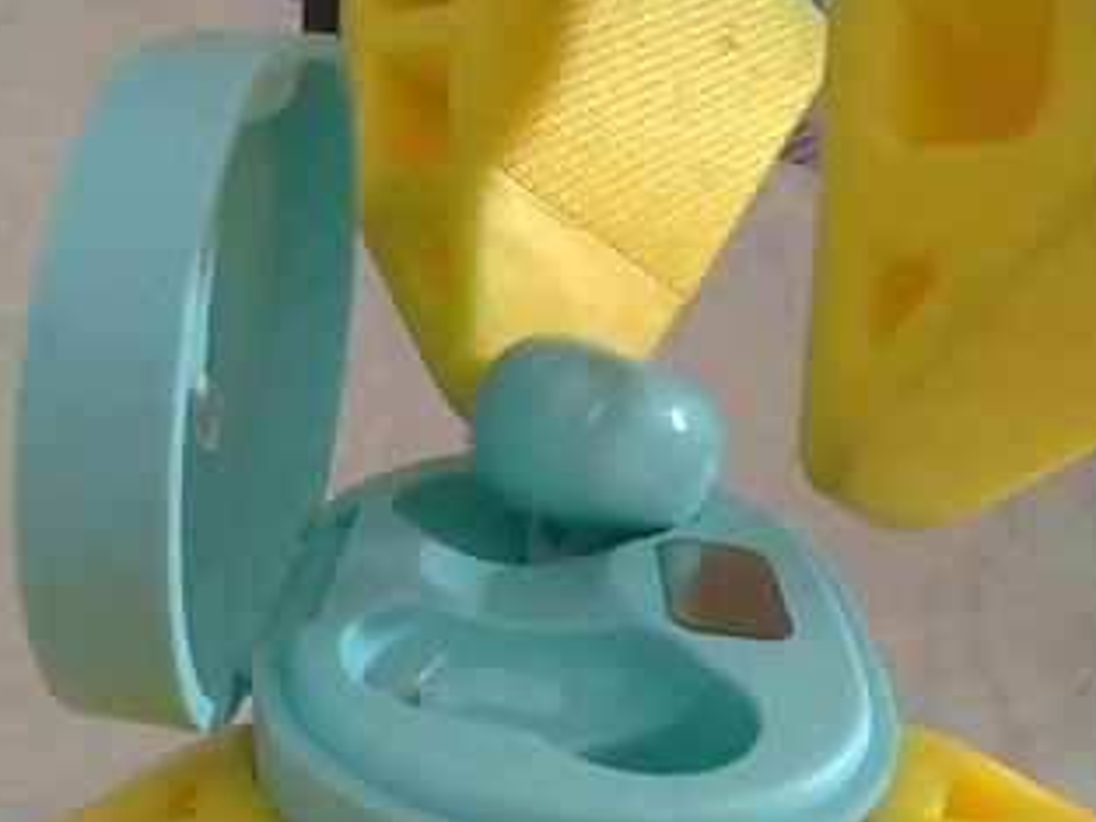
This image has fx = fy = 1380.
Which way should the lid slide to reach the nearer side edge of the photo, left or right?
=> left
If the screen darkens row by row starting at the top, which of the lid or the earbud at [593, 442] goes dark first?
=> the lid
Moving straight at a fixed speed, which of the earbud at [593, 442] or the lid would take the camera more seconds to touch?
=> the earbud
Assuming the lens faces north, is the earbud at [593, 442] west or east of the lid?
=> east
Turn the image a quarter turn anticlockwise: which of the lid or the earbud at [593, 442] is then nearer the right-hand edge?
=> the earbud
